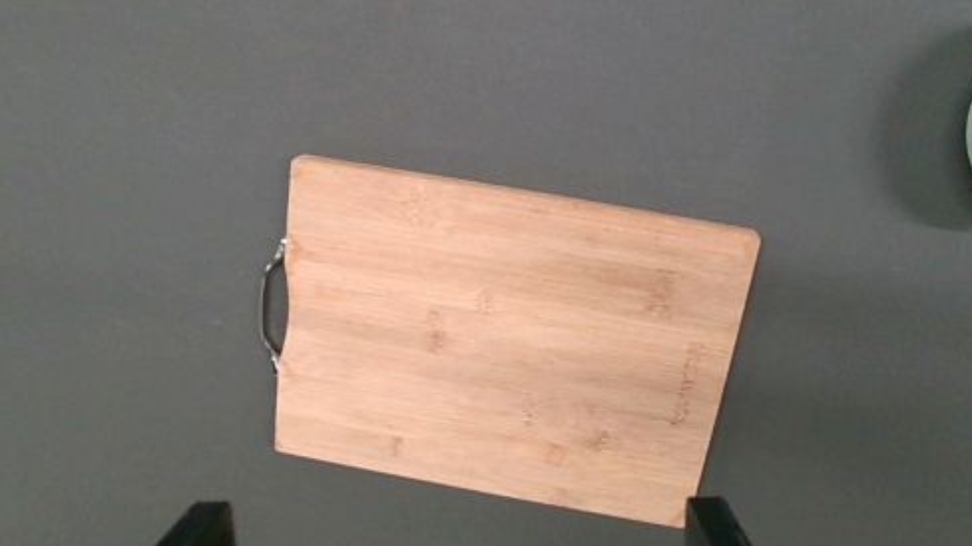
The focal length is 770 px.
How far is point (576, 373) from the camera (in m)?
0.567
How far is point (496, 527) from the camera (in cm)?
62.0
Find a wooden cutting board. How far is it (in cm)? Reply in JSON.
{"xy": [512, 337], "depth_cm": 56.5}
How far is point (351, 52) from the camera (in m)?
0.528
